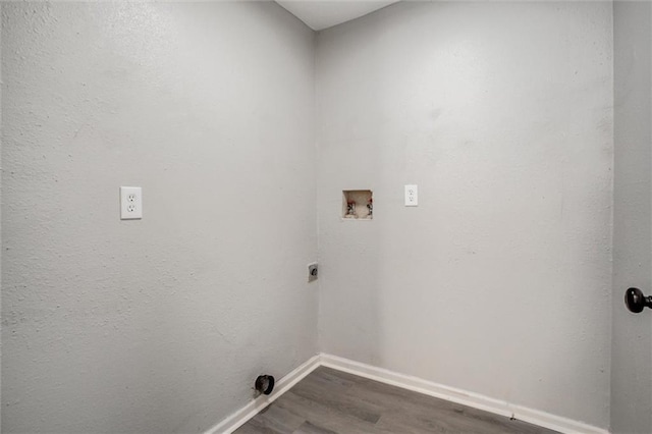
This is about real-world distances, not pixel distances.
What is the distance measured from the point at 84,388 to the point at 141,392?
0.20 meters

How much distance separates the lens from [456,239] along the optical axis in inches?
63.7

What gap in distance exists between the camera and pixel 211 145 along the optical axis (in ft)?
4.51

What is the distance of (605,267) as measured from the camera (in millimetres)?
1322

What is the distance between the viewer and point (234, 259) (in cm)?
148

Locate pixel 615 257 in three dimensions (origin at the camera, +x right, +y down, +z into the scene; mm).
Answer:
(1231, 171, 1277)

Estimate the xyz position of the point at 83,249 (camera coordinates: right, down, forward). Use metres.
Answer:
(-0.79, 0.10, 0.98)

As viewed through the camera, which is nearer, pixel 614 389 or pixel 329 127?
pixel 614 389

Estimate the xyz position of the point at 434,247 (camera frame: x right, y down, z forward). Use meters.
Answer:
(0.61, 0.17, 1.68)

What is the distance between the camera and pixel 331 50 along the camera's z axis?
1979 millimetres

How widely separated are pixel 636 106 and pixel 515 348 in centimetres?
115

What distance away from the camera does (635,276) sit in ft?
3.65

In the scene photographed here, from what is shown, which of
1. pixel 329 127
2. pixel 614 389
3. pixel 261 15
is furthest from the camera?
pixel 329 127

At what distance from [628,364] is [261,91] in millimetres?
2022

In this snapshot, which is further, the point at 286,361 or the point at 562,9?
the point at 286,361

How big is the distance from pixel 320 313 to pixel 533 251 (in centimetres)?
131

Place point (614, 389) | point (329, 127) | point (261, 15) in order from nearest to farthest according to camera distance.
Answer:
point (614, 389) → point (261, 15) → point (329, 127)

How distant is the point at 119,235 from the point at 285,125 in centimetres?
107

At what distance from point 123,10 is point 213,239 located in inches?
36.1

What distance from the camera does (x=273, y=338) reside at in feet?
5.60

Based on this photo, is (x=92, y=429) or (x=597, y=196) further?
(x=597, y=196)

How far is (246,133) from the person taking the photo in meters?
1.54

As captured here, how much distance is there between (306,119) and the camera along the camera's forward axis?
6.43 ft
